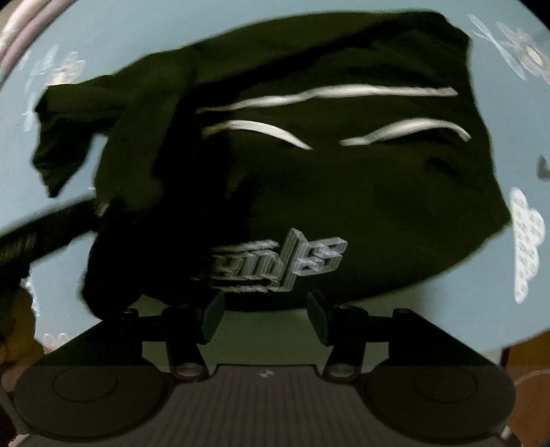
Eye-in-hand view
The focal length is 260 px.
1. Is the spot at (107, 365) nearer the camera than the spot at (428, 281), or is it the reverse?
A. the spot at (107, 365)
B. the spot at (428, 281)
A
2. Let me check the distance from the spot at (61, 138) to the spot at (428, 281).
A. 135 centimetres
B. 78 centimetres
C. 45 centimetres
C
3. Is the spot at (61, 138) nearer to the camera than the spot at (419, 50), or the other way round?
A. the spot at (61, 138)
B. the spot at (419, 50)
B
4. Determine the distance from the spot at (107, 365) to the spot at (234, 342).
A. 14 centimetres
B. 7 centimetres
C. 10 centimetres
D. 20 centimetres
D
